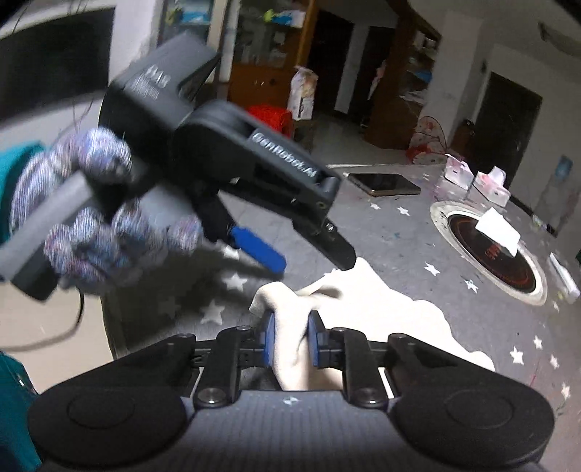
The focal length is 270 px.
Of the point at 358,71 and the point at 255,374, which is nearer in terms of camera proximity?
the point at 255,374

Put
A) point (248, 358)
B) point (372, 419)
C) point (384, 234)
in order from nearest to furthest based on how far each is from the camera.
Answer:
point (372, 419)
point (248, 358)
point (384, 234)

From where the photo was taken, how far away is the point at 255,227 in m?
0.322

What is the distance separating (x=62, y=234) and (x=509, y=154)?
516.4 cm

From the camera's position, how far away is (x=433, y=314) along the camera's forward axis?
0.760 feet

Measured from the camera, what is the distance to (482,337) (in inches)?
9.50

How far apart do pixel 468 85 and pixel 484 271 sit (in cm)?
433.8

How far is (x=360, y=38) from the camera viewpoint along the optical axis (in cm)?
366.9

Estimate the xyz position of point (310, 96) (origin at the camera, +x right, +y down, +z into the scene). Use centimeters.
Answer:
(17.0, -133.0, 203.2)

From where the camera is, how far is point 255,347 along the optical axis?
0.309ft

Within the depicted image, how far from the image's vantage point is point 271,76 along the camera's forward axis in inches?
74.75

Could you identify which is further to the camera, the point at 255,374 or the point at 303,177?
the point at 255,374

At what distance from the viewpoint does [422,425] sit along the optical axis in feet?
0.136

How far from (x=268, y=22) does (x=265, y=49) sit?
27.0 centimetres

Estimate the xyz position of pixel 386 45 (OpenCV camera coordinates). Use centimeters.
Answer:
(162.9, -350.3, 337.9)

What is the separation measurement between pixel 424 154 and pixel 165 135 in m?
3.677

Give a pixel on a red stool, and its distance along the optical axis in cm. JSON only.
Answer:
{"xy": [271, 116], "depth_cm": 182.7}

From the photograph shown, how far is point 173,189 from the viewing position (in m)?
0.141

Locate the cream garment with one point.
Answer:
(381, 320)
